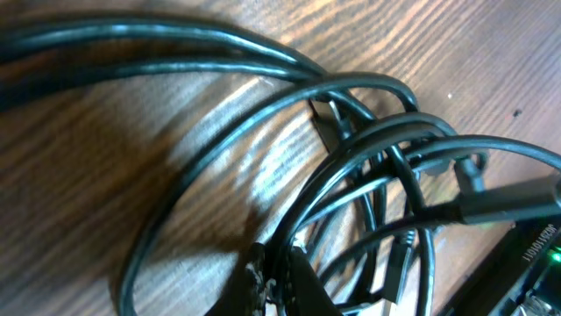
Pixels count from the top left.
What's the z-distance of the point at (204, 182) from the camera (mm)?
83 mm.
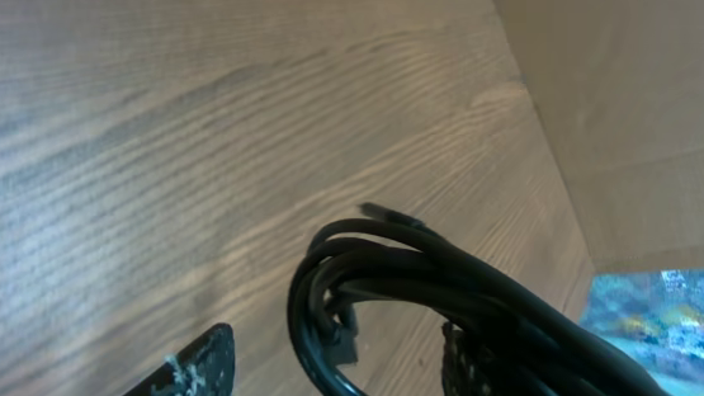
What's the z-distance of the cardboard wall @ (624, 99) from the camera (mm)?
706 mm.
